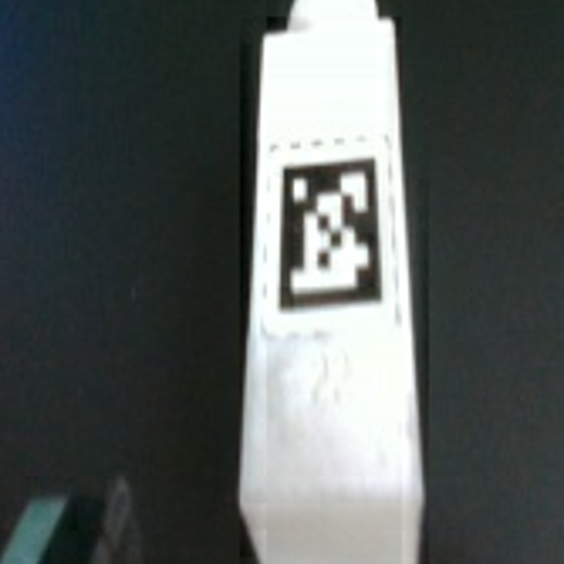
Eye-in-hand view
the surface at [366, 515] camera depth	8.9 cm
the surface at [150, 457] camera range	13.0 cm
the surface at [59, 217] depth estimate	15.9 cm
